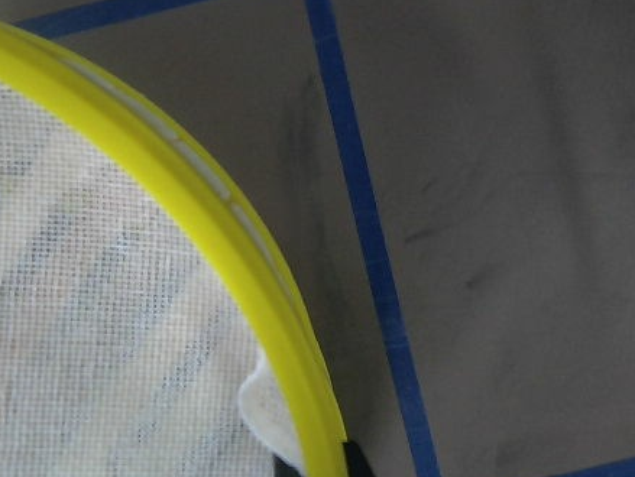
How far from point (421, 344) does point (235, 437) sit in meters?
0.128

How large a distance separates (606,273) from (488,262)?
5.0 centimetres

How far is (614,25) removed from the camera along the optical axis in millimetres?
274

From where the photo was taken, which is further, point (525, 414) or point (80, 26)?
point (525, 414)

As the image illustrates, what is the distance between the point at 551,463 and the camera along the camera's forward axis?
0.956 feet

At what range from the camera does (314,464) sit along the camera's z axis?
0.413 feet

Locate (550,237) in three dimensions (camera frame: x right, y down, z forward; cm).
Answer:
(9.5, 0.0, 28.1)

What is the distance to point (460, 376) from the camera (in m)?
0.285

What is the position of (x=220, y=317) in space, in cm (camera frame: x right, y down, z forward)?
(-2.4, 1.9, 16.2)

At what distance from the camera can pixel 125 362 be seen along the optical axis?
0.167m

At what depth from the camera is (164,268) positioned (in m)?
0.162

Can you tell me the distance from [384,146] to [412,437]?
0.123 m

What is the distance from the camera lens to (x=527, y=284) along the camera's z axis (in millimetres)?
283

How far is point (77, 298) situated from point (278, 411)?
0.058 metres

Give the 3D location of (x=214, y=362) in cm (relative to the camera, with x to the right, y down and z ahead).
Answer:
(-2.6, 3.1, 16.6)

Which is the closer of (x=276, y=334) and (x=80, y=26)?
(x=276, y=334)

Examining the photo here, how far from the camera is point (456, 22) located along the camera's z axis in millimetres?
270

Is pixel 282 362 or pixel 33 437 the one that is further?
pixel 33 437

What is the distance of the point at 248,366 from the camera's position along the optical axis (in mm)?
164

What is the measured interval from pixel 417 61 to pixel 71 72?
0.590 feet

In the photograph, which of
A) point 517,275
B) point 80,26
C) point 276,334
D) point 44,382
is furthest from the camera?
point 517,275

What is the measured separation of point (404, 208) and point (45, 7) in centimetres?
16.5

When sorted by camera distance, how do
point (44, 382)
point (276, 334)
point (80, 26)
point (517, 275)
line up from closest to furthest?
point (276, 334) → point (44, 382) → point (80, 26) → point (517, 275)
